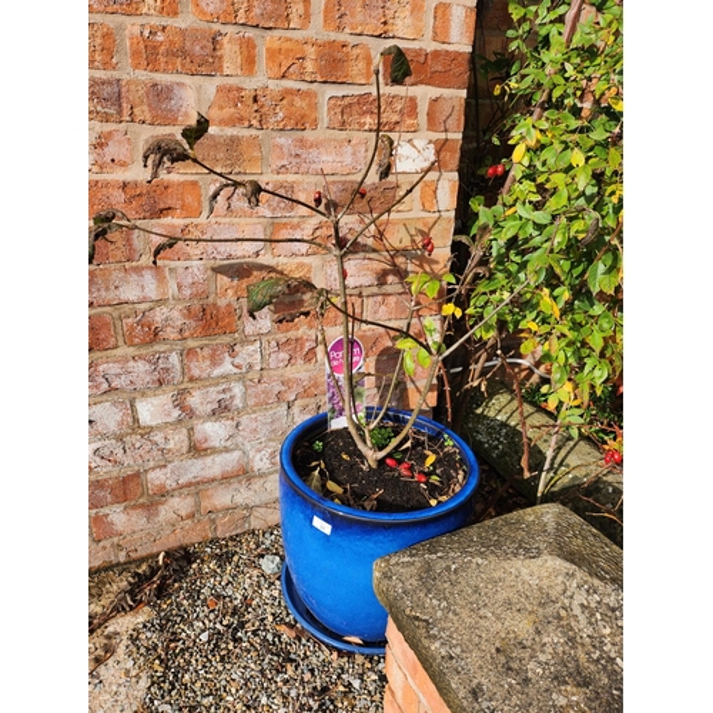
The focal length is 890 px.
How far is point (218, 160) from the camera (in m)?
1.625
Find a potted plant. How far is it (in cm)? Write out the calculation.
Position in the image: (372, 435)
Endpoints: (381, 54), (381, 649)
Size in pixels = 649 - 54 = 595 px
Physical size ≈ 110.7 cm
Depth = focal length * physical size / size in pixels = 890 * 110.7 / 595 = 165.6 cm
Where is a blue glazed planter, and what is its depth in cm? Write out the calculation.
Position in the image: (351, 545)
Endpoints: (303, 625), (428, 419)
Size in pixels = sqrt((428 - 303)^2 + (625 - 419)^2) = 241 px
Physical size ≈ 43.0 cm
Depth = focal length * physical size / size in pixels = 890 * 43.0 / 241 = 158.8 cm
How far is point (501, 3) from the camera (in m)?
1.924
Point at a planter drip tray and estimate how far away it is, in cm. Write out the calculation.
Position in the image: (318, 628)
Endpoints: (283, 592), (382, 655)
Size in pixels = sqrt((382 - 283)^2 + (655 - 592)^2) = 117 px
Physical size ≈ 23.1 cm
Depth = focal length * physical size / size in pixels = 890 * 23.1 / 117 = 175.7 cm
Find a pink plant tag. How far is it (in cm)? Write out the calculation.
Position in the image: (338, 381)
Endpoints: (341, 427), (351, 337)
Size in pixels = sqrt((351 - 341)^2 + (427 - 337)^2) = 91 px
Physical size ≈ 17.5 cm
Depth = focal length * physical size / size in pixels = 890 * 17.5 / 91 = 171.2 cm
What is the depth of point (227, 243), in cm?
169.5
